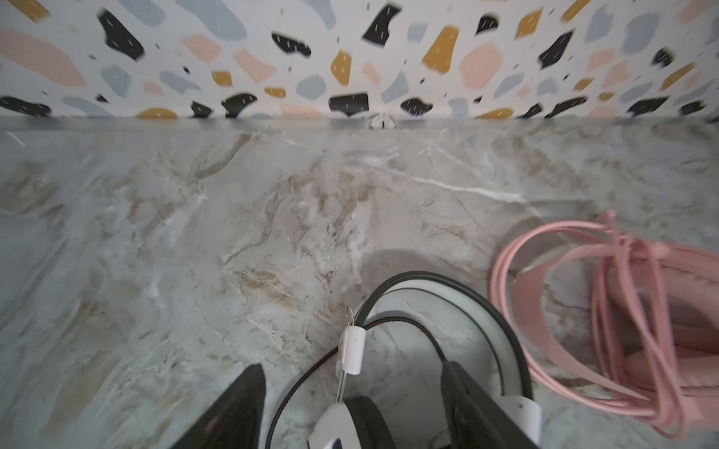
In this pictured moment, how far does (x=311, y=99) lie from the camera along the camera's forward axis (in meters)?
0.346

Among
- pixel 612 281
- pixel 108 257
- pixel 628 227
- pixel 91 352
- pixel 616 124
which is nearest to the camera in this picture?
pixel 91 352

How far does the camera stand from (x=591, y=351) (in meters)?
0.272

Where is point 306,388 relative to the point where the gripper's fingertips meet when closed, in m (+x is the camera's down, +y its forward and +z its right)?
(0.081, 0.140, -0.044)

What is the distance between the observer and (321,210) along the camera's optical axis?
29.8cm

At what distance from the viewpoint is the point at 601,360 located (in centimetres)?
26.7

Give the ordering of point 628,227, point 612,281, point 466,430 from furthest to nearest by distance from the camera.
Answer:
point 628,227, point 612,281, point 466,430

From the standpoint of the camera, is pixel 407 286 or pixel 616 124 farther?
pixel 616 124

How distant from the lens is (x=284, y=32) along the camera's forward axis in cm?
27.1

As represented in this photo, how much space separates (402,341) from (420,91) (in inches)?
12.21

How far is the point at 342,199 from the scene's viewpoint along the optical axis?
0.307 metres

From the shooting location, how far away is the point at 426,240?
299mm

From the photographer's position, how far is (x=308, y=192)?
0.305m

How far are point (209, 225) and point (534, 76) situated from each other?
464 mm

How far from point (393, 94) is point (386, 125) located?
0.039 metres

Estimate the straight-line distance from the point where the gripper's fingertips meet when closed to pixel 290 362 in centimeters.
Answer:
17.0

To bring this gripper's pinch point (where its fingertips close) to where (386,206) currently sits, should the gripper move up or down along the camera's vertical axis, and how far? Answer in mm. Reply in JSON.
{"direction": "up", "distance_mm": 84}

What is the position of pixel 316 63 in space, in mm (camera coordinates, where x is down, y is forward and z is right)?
(-195, 304, -46)

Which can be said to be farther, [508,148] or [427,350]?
[508,148]

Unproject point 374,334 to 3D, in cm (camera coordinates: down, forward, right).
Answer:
(9.4, 25.7, 2.0)

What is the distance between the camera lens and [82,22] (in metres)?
0.242

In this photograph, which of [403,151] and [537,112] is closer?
[403,151]

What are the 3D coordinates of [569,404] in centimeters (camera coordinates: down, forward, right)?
(15.7, 25.1, 21.6)

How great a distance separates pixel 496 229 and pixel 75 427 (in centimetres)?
45.0

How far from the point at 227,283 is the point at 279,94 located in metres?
0.235

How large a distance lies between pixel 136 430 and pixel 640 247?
48.6 centimetres

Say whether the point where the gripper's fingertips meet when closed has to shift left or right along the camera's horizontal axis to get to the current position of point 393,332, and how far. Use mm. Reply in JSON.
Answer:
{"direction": "right", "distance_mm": 40}
